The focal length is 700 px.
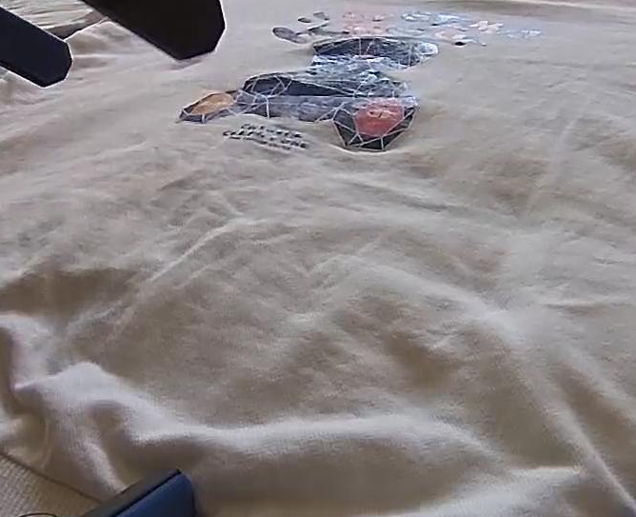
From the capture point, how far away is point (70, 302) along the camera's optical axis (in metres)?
0.21

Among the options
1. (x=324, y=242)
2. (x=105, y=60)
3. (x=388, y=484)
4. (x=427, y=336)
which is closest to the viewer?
(x=388, y=484)

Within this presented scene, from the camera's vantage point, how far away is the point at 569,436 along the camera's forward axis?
15.0cm

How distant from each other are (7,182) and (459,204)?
7.51 inches

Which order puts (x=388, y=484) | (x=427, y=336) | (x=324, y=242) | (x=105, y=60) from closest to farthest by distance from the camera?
(x=388, y=484) → (x=427, y=336) → (x=324, y=242) → (x=105, y=60)

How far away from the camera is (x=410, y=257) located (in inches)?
8.35

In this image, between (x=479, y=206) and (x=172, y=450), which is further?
(x=479, y=206)

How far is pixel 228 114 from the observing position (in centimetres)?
30.6

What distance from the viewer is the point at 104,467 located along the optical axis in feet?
0.52

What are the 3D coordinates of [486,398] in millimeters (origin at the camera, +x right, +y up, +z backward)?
(40, -33, -164)

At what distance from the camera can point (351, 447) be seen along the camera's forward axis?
6.15 inches

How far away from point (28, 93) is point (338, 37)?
17.4 cm

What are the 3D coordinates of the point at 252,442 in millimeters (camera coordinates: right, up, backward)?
(-16, -42, -160)

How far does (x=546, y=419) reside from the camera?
155mm

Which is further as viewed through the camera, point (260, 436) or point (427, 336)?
point (427, 336)

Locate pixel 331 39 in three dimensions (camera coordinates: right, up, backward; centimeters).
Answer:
(0.5, 12.0, -37.7)

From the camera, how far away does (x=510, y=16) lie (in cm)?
38.5

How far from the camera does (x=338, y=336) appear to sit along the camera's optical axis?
18.7 cm

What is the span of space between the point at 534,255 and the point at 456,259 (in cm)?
2.4

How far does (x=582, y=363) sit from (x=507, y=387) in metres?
0.02

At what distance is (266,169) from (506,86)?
118 millimetres

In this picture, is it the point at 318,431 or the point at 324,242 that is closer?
the point at 318,431

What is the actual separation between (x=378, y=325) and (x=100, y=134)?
184 mm
